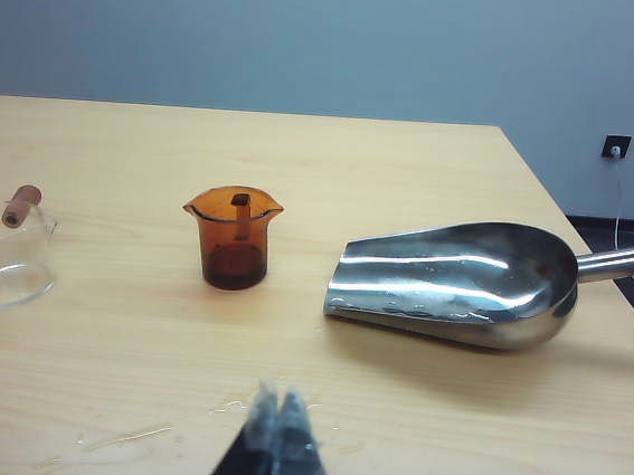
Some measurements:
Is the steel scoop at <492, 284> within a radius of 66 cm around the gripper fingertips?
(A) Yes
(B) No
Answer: (A) Yes
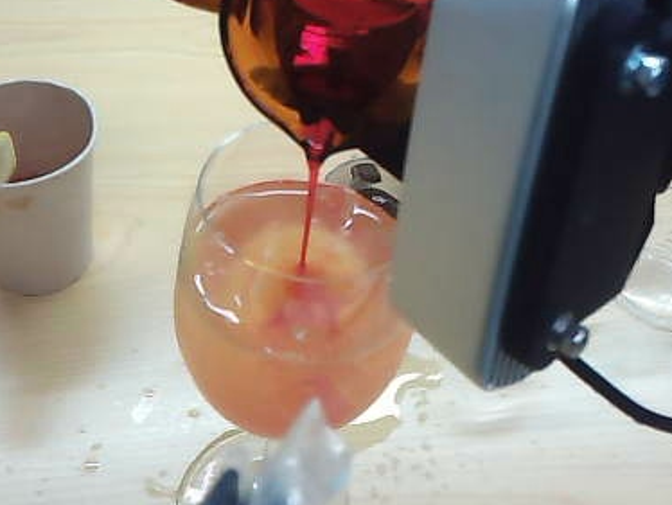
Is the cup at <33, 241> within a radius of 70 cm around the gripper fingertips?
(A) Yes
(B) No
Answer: (A) Yes
